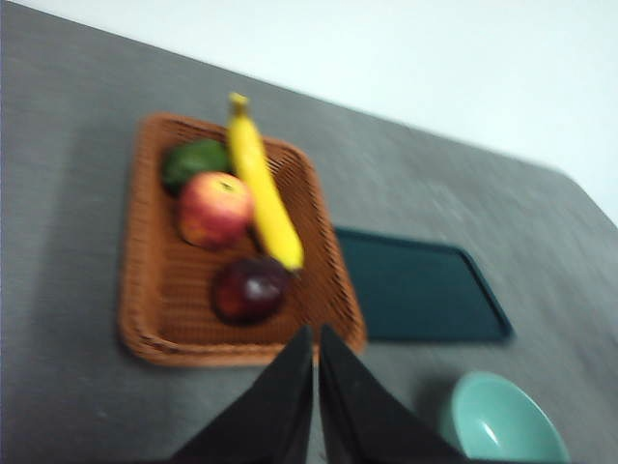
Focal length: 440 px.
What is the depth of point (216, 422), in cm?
7.6
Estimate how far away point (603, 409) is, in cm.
55.6
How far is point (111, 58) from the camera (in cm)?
61.0
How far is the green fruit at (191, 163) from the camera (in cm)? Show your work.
True size ~ 7.5 cm
Endpoints: (161, 177), (227, 148)
Size in the image = sqrt((227 - 161)**2 + (177 - 148)**2) = 72 px
Distance from the camera = focal length * true size / size in the image = 440 * 7.5 / 72 = 45.8 cm
